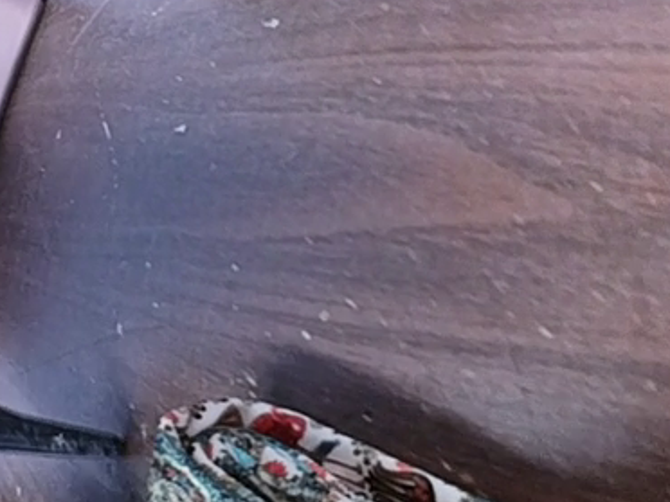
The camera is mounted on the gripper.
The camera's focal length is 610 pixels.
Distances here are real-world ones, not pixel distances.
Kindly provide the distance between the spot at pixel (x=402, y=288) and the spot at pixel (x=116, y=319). About 12.0 cm.
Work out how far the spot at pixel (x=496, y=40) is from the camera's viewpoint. About 11.5 cm.
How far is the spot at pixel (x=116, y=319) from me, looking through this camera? About 20.0 cm.
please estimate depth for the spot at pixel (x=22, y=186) About 30.5 cm.
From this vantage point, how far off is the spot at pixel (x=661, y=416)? About 8.2 cm.
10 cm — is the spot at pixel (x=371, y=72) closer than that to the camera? No.
